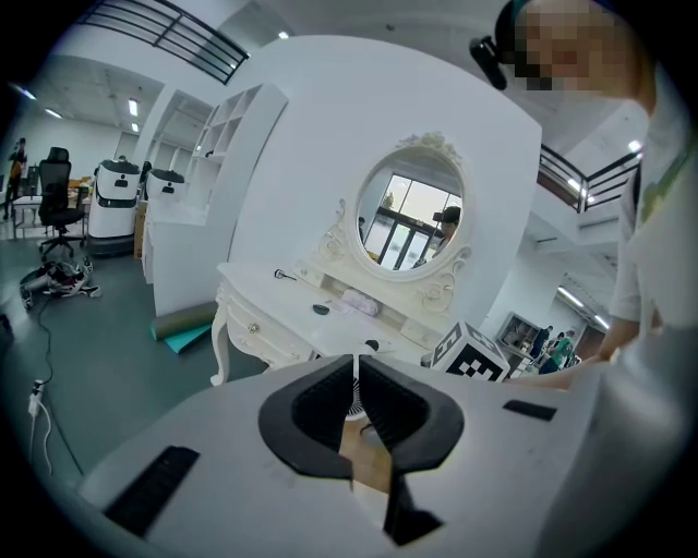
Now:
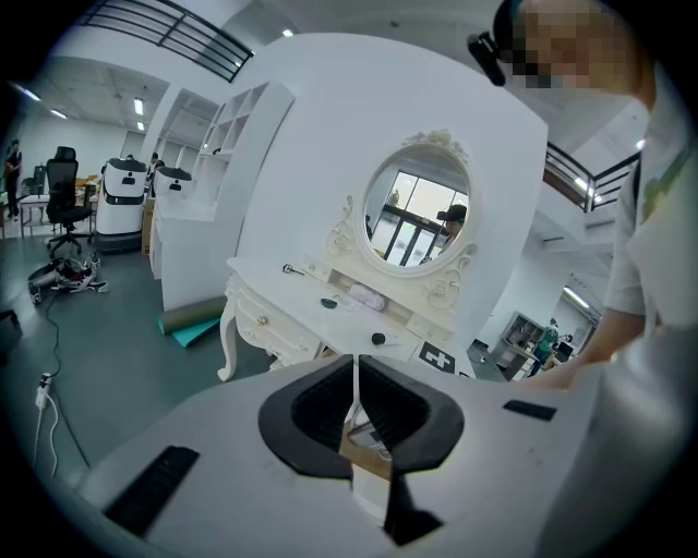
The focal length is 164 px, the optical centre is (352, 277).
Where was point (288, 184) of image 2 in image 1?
[280, 187]
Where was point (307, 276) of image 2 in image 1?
[299, 281]
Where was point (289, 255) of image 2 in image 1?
[281, 260]
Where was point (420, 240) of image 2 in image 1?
[414, 242]
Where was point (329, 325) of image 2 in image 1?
[322, 332]
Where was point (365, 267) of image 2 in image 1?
[358, 271]
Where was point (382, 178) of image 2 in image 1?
[375, 181]
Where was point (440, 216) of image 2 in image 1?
[435, 217]
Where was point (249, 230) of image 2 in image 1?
[241, 234]
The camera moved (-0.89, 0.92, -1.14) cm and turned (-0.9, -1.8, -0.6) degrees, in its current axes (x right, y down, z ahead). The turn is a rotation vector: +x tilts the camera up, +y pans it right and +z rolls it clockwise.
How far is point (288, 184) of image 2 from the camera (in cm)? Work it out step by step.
In image 1: (280, 187)
Lens distortion: too large to triangulate
Estimated depth ≈ 93.0 cm
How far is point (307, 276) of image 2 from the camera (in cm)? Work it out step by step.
In image 1: (299, 281)
Lens distortion: small
Without the rotation = (299, 281) rotated by (0.9, 1.8, 0.6) degrees = (305, 278)
Disparity in x = 305 − 307 = -2 px, too small to triangulate
Estimated depth ≈ 69.6 cm
